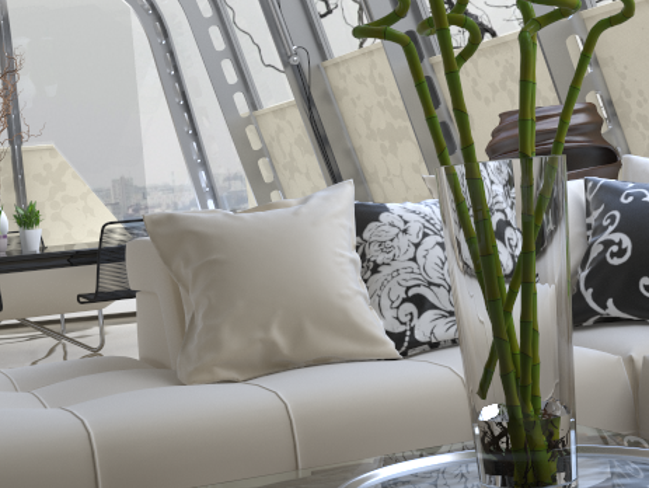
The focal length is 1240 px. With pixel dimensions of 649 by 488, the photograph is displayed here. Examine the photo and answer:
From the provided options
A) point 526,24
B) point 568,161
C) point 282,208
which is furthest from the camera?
point 568,161

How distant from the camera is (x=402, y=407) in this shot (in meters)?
2.93

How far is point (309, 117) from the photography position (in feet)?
29.5

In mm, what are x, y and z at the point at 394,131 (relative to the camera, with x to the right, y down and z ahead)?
(466, -758, 8359)

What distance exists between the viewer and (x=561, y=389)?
1899 mm

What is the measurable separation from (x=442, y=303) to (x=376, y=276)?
195 millimetres

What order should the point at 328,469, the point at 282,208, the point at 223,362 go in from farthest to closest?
the point at 282,208 → the point at 223,362 → the point at 328,469

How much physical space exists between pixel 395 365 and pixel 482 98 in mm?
4346

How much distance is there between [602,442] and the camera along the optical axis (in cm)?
231

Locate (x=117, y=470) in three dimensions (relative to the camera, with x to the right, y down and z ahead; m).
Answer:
(-0.44, 0.48, 2.65)

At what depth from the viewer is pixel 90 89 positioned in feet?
38.7

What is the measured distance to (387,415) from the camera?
2909 millimetres

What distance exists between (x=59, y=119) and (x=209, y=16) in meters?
2.11

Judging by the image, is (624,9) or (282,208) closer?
(624,9)

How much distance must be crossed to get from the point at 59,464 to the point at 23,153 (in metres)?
9.57

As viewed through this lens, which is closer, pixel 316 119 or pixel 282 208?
pixel 282 208

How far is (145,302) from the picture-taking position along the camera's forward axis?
3.91 meters

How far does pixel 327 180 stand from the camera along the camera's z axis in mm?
9050

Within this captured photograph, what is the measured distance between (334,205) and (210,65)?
7079mm

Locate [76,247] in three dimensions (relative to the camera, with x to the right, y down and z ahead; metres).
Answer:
(-1.73, 0.02, 8.55)

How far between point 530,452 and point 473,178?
42 cm

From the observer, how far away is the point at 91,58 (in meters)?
11.7

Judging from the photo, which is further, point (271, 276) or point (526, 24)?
point (271, 276)
